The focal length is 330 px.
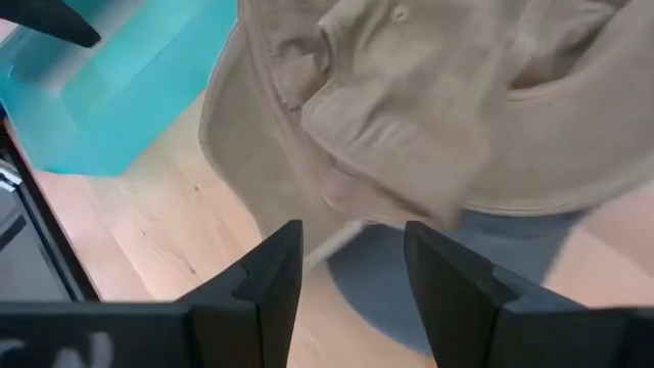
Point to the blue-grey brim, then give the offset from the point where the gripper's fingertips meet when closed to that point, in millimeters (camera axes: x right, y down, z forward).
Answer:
(382,278), offset (22, 37, 79)

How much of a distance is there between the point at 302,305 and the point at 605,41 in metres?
0.266

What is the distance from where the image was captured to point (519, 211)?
0.165 meters

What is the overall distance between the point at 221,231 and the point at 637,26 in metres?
0.325

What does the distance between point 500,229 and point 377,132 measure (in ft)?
0.303

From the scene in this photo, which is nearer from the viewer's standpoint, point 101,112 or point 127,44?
point 101,112

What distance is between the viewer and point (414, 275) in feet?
0.320

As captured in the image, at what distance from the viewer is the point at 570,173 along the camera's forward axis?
6.42 inches

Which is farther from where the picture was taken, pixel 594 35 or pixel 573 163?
pixel 594 35

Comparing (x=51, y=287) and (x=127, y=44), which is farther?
(x=127, y=44)

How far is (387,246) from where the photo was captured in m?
0.190

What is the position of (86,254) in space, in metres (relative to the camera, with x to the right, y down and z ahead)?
(-0.245, 0.075, 0.335)

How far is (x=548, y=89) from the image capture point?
18.8 centimetres

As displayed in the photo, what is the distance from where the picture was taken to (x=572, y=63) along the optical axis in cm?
20.2

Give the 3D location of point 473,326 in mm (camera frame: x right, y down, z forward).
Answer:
(30, 30, 67)

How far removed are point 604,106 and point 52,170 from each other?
1.355ft

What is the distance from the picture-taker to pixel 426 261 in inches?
3.47

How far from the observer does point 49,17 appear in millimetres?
157
